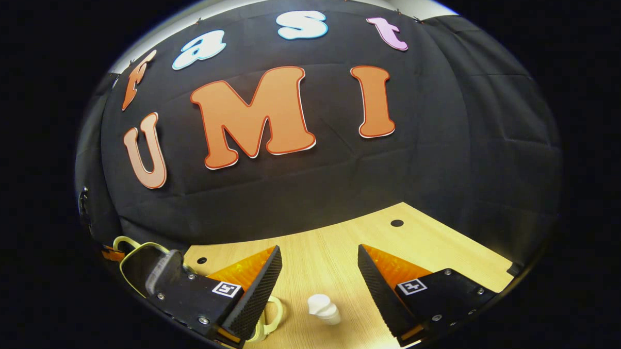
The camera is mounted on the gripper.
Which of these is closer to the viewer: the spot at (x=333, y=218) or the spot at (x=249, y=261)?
the spot at (x=249, y=261)
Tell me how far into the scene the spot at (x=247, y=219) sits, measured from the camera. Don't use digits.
fifty-six centimetres
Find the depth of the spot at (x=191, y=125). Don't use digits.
thirty-nine centimetres
